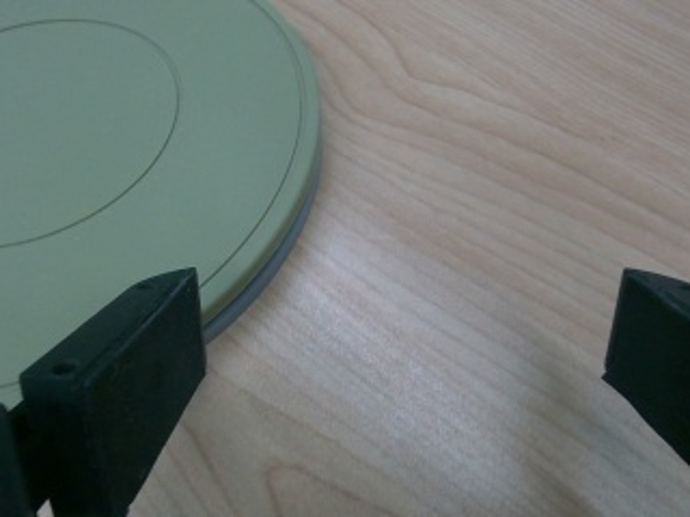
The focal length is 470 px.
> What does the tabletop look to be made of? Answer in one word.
Wood
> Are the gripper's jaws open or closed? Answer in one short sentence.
The gripper's jaws are open.
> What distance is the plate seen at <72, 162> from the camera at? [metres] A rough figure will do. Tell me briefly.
Depth: 0.13 metres.
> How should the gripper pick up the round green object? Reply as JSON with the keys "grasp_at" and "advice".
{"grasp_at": "outer edge", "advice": "Grip the rim gently and lift slowly, as the top is too wide to grasp across."}
